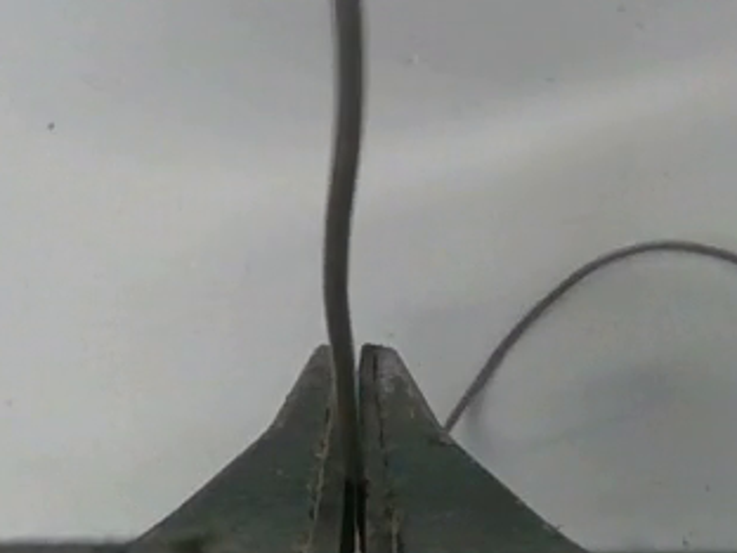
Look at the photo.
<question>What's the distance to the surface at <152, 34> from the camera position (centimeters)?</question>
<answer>23.4cm</answer>
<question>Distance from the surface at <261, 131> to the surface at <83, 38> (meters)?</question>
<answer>0.049m</answer>
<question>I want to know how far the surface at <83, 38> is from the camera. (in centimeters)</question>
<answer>23.4cm</answer>
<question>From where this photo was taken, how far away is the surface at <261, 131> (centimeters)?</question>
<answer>22.5cm</answer>
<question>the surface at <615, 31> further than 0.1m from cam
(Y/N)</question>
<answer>Y</answer>
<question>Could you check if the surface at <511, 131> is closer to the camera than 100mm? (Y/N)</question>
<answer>N</answer>
